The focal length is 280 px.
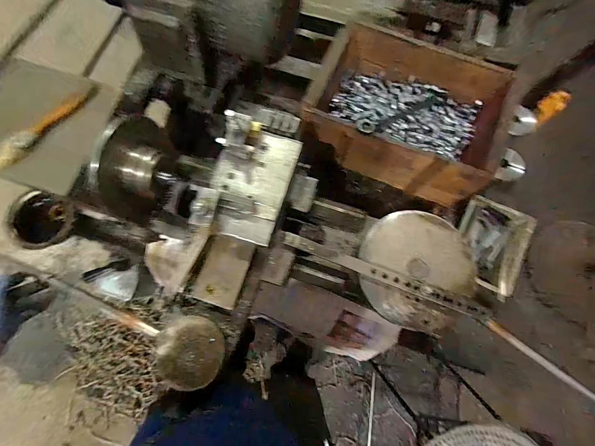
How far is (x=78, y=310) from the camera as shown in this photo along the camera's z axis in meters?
1.290

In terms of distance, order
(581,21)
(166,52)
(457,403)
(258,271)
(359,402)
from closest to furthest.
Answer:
(258,271), (166,52), (581,21), (457,403), (359,402)

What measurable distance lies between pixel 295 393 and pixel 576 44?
1006 millimetres

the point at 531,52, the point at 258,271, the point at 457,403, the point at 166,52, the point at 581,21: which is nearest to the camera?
the point at 258,271

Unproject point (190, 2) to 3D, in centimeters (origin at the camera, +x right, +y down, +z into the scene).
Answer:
(-17.5, -35.9, 45.9)

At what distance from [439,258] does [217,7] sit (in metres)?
0.551

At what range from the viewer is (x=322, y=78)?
510mm

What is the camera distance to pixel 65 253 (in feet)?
4.232

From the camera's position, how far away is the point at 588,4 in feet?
1.953

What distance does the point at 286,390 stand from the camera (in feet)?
2.201

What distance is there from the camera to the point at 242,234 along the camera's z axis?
1.366 feet

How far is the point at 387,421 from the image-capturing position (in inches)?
44.90

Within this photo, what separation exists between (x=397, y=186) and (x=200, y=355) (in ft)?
1.590

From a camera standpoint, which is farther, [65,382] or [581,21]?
[65,382]

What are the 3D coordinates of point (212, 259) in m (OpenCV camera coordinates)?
(-0.135, 0.058, 0.447)

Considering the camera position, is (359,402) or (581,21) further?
(359,402)

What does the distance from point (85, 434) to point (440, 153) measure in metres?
1.661

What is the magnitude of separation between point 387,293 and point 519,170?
1.215 ft

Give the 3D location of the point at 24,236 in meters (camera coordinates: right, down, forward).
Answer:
(-0.572, 0.028, 0.591)

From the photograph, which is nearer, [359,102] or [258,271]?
[258,271]

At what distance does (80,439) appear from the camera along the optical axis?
1.161m

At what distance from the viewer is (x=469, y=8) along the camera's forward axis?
0.648 metres

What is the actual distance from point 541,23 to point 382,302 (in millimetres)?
800
